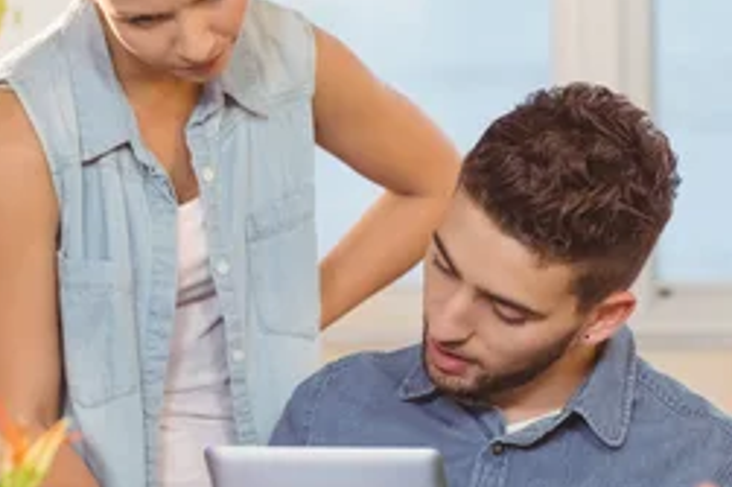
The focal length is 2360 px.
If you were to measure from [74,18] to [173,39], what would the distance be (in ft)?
0.68

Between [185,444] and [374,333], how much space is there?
1.38 m

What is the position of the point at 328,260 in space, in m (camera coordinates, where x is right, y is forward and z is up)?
(-0.05, 2.96, -0.02)

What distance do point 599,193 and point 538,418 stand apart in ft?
0.77

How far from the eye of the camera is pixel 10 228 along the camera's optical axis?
2.48 metres

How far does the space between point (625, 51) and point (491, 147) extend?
1530 millimetres

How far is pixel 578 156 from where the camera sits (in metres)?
2.39

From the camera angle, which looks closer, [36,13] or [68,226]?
[68,226]

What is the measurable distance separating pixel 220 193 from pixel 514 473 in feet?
1.62

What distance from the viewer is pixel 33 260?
247cm

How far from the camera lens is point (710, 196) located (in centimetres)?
389

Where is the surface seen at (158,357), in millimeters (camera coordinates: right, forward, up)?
(-225, 2565, -123)

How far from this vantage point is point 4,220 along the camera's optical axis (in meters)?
2.48

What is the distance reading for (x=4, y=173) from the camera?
8.14 ft

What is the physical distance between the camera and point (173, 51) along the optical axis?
95.5 inches

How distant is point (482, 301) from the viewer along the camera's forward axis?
2327 millimetres

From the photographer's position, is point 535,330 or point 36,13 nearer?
point 535,330

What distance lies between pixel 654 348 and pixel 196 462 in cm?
142

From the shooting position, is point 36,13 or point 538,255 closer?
point 538,255

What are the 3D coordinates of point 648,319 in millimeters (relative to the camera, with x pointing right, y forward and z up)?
(462, 3862, -124)

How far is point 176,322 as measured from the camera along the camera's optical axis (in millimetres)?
2605
